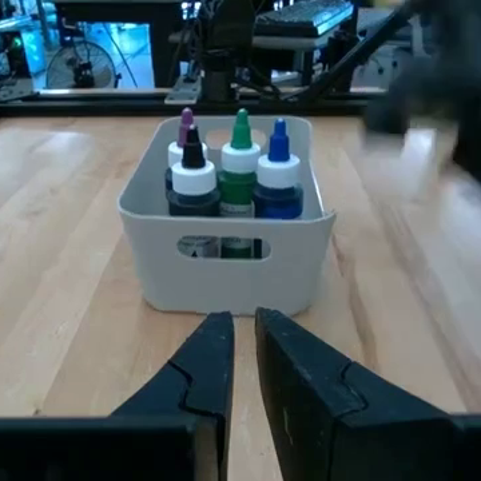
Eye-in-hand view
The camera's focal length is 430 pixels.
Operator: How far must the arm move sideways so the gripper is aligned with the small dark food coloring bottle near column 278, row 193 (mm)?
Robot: Right: 38 mm
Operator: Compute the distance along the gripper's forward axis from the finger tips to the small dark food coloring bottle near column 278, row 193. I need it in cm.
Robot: 17.0 cm
